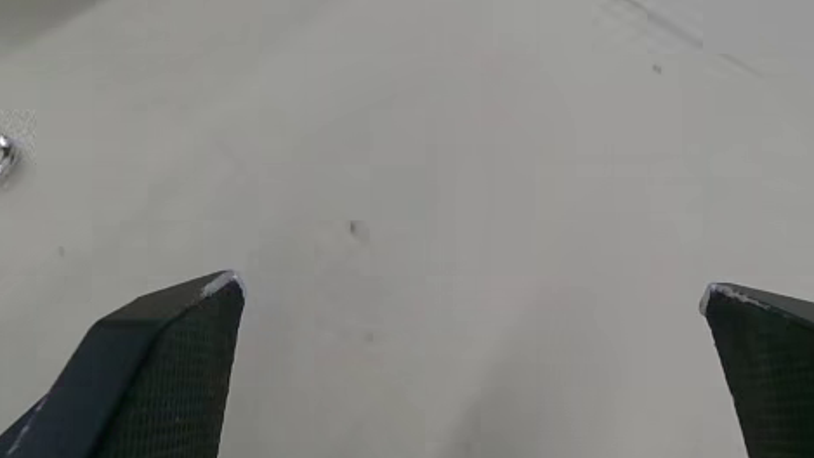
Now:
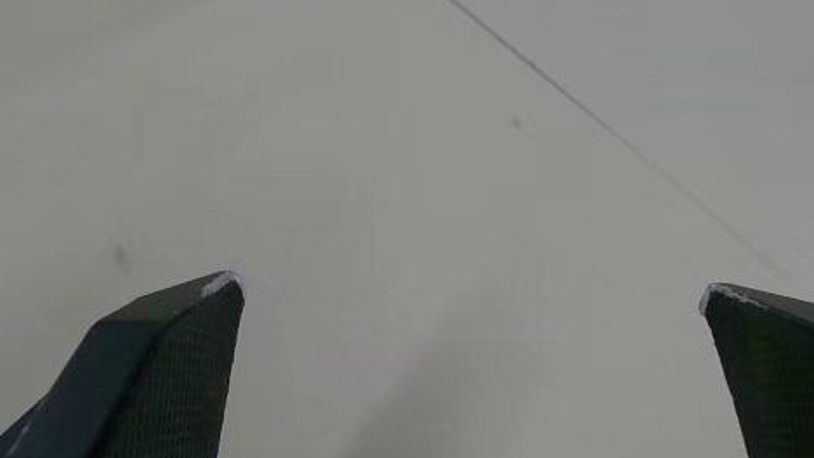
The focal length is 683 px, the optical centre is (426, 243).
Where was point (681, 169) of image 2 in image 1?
out of view
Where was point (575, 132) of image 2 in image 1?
[725, 71]
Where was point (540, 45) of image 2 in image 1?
out of view
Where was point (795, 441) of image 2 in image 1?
on the gripper
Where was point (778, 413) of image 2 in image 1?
on the gripper
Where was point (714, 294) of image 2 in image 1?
on the gripper
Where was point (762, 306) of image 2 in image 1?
on the gripper
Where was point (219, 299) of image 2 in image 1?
on the gripper
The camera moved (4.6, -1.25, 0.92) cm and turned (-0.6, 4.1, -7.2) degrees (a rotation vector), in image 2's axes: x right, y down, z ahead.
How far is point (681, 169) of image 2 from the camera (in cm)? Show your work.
Match in image 1: out of view, so can't triangulate
Depth ≈ 26.5 cm
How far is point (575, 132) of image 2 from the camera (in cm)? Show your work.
Match in image 1: (725, 71)
Lens distortion: small
With the camera's turn undone = (725, 71) rotated by (0.6, -4.1, 7.2) degrees = (688, 103)
Disparity in x = 688 - 575 = 113 px
Pixels from centre = 688 - 426 = 262 px
Depth = (focal length * move right - pixels from centre * move ahead) / disparity = (683 * 4.6 - 262 * 0.92) / 113 = (3141.8 - 241.04) / 113 = 2900.76 / 113 = 25.7 cm
